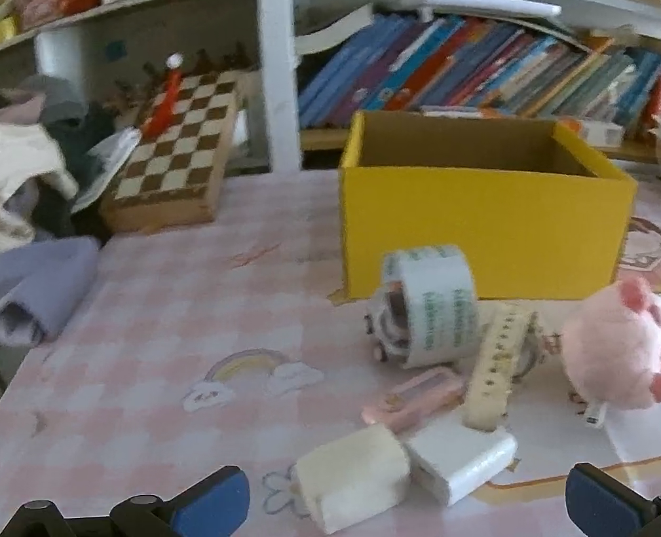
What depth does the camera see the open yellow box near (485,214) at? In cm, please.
36.6 cm
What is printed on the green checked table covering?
The table covering is pink and white checked, not green, and has drawings such as a rainbow with clouds and a flower.
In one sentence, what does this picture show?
A table with a pink checked covering holds an open yellow box, a group of small objects, a pink plush toy and a chessboard, with a shelf of books behind.
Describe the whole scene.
A gripper with dark blue pads reaches over a table with a pink and white checked covering, where several small white and pink items and a plush toy sit in front of an open yellow box. Further back, a brown and white chessboard lies on the left near a pile of cloth. Behind the table, a row of leaning books fills a shelf.
